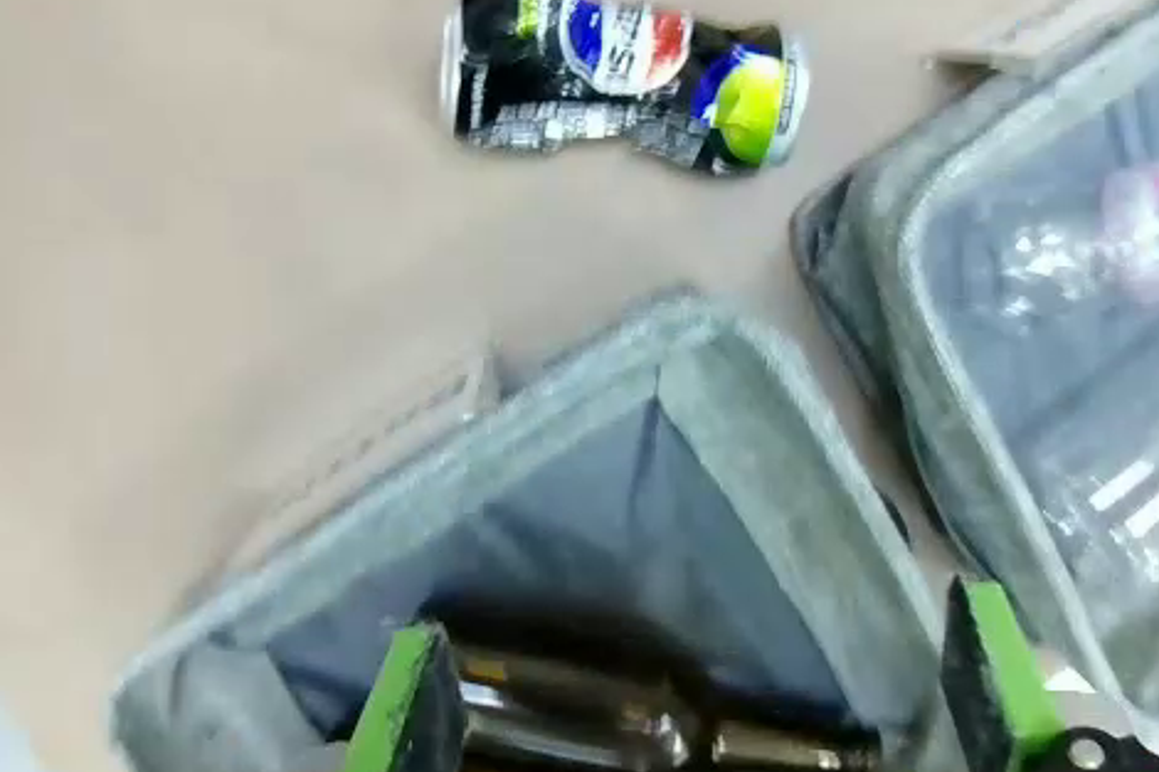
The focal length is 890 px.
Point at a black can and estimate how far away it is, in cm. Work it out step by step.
Position in the image: (622, 72)
Endpoints: (443, 53), (806, 96)
Apparent span = √((806 − 443)² + (96 − 53)²) = 366 px
True span ≈ 12.9 cm
Depth = focal length × true span ÷ apparent span = 890 × 12.9 ÷ 366 = 31.4 cm
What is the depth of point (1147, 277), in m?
0.290
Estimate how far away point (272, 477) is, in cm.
37.3
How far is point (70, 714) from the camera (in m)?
0.395
